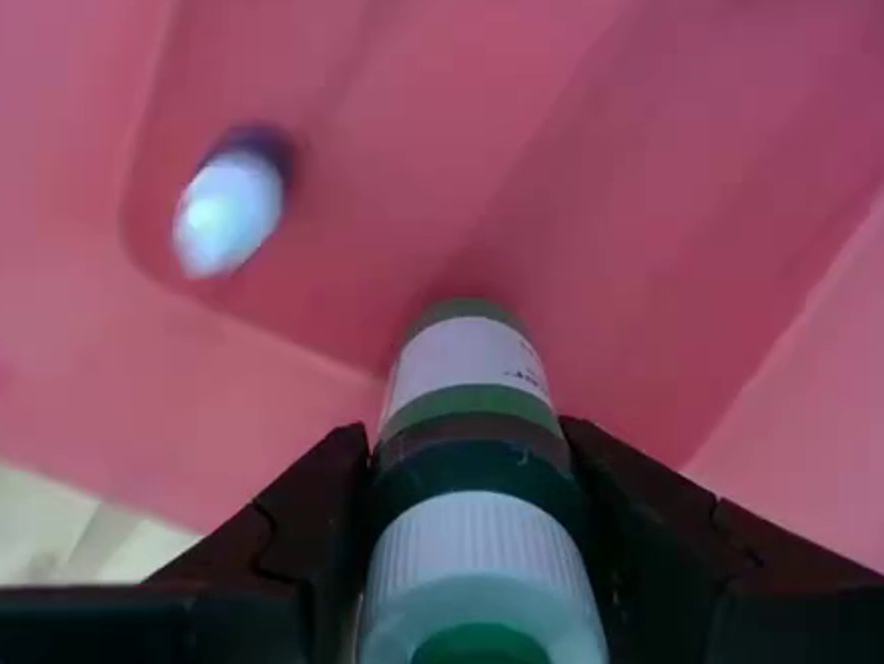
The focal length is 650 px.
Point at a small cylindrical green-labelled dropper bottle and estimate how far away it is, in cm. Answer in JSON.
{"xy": [480, 610], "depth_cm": 6.4}
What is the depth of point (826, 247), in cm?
15.7
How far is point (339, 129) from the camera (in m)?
0.154
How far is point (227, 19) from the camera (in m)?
0.146
